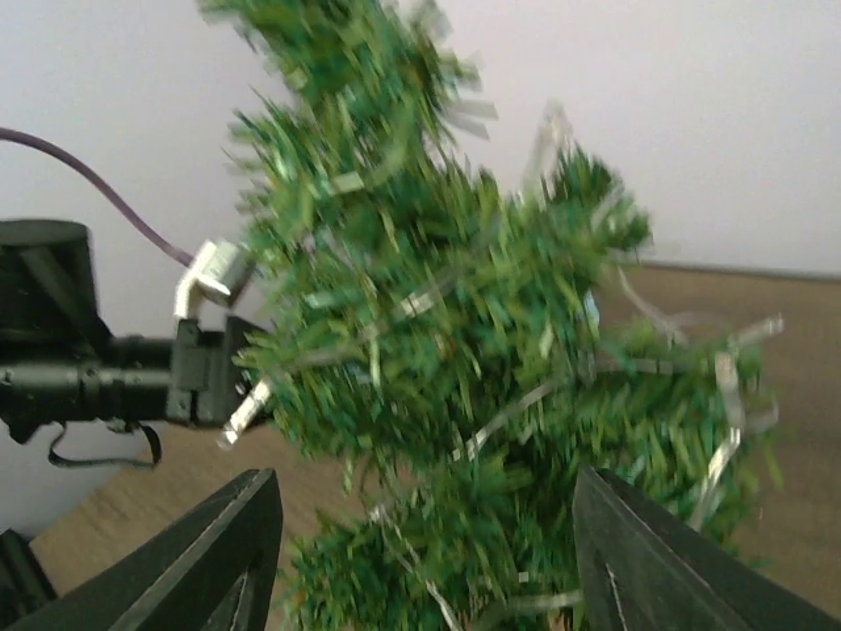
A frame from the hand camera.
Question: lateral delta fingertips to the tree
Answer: Right 0.3 centimetres.

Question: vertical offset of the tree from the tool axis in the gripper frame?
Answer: Up 0.7 centimetres.

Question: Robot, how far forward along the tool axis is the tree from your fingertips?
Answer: About 4.5 centimetres.

